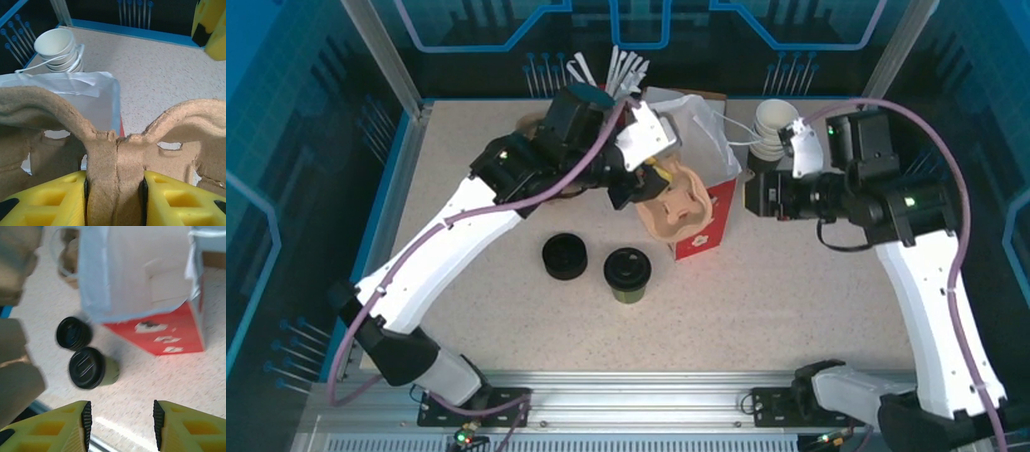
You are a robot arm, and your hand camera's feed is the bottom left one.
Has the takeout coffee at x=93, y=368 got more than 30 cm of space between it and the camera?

Yep.

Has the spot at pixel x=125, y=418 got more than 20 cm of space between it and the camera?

Yep.

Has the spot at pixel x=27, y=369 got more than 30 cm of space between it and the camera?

Nope.

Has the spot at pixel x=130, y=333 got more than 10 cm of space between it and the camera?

Yep.

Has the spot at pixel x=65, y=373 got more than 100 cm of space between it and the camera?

Nope.

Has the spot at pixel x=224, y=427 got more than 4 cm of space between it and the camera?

Yep.

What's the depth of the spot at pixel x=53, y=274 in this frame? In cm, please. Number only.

67.3

